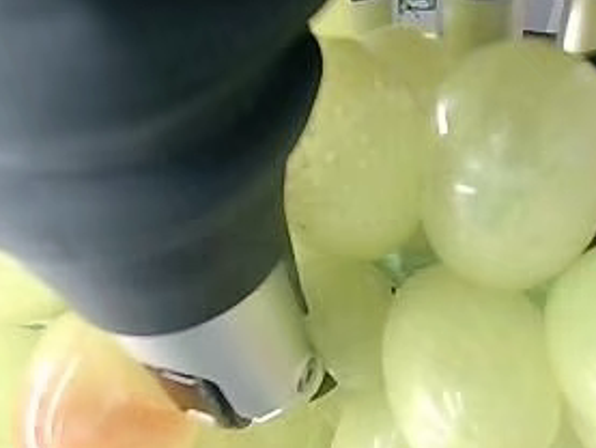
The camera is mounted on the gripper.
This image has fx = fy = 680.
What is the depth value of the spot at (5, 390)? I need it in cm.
I'd say 11 centimeters.

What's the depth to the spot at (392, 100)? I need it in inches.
Looks like 4 inches.

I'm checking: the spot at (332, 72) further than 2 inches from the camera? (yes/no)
yes

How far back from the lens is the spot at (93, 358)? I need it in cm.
About 9 centimeters.

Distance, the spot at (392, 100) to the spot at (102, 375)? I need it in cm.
About 5 centimeters, straight-line.

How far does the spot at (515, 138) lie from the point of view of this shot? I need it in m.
The spot at (515, 138) sits about 0.08 meters away.

